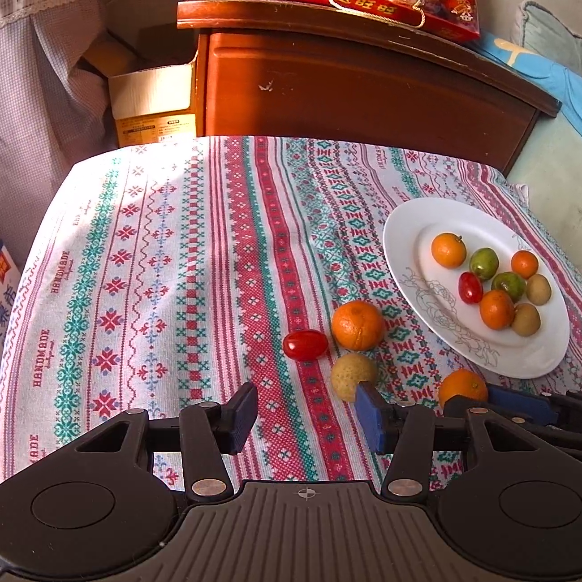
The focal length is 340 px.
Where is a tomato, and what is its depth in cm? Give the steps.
Location: (304, 345)
Endpoints: (282, 345), (328, 345)
Apparent size = 328 − 282 = 46 px
Actual size ≈ 2.7 cm
Depth = focal length × actual size / apparent size = 340 × 2.7 / 46 = 20.0 cm
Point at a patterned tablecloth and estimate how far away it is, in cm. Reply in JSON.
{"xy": [150, 268], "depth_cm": 21.6}
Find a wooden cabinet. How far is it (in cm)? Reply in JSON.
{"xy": [352, 90], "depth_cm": 30.2}
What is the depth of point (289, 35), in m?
0.240
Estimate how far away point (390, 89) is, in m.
0.304
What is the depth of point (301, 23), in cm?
22.4
